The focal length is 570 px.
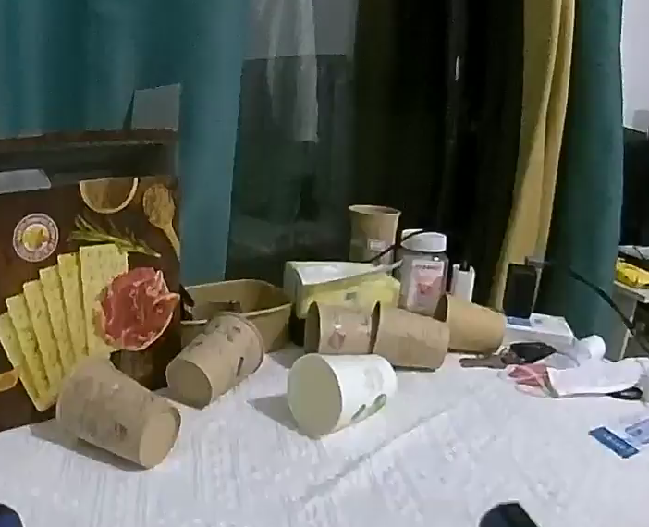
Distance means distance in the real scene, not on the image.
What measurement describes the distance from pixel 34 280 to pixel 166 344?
0.156 metres

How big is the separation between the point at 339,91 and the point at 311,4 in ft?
0.925

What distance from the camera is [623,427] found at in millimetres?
529

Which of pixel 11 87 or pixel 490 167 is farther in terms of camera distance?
pixel 490 167

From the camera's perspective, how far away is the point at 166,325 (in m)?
0.539

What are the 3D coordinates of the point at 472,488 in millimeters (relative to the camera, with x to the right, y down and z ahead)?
(124, 177, 423)

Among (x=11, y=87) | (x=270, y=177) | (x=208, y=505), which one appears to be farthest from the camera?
(x=270, y=177)

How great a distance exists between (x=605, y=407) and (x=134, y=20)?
66.3cm

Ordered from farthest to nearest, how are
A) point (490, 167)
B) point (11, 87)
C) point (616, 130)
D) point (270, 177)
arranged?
point (270, 177), point (490, 167), point (616, 130), point (11, 87)

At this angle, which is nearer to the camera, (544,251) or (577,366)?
(577,366)

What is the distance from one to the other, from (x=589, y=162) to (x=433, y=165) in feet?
1.220

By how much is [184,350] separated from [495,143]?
37.42 inches

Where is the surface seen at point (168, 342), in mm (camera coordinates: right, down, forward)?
(-154, 77, 545)

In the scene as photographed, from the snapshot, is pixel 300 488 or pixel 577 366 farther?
pixel 577 366

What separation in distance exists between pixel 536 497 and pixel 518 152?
887mm

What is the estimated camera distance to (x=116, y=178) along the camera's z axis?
1.551ft

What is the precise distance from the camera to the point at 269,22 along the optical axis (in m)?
1.513

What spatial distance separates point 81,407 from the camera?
0.405 metres

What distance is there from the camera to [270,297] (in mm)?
710

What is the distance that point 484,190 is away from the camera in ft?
4.159

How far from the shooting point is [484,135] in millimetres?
1261

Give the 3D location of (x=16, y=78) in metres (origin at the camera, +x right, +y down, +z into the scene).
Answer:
(-0.309, -0.204, 0.505)

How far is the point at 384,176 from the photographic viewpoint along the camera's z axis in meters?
1.403
